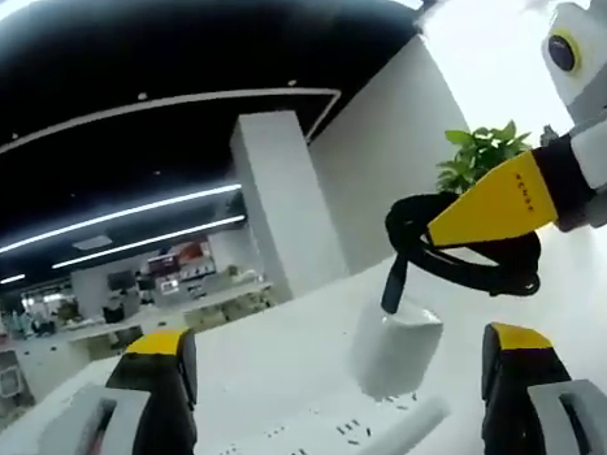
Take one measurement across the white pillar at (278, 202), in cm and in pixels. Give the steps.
Physical size ≈ 83.7 cm
Endpoints: (249, 212), (320, 189)
Apparent size = √((320 - 249)² + (212 - 189)²) = 75 px
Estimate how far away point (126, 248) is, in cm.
393.3
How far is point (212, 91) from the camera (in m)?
2.559
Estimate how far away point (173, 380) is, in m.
0.060
